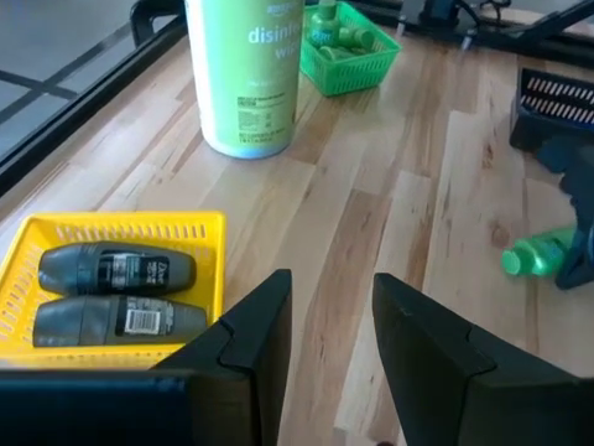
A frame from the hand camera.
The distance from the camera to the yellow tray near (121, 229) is 31.7 cm.
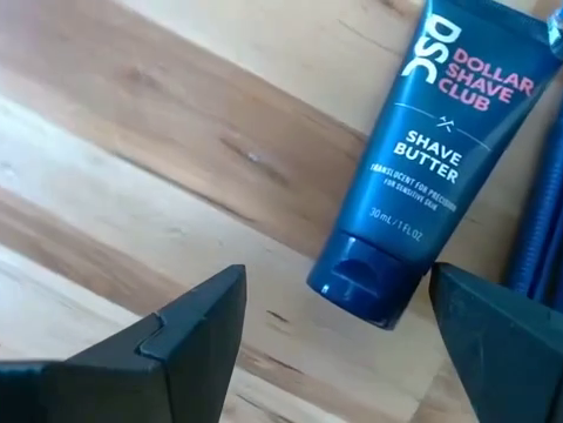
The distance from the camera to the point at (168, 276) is 12.9 cm.
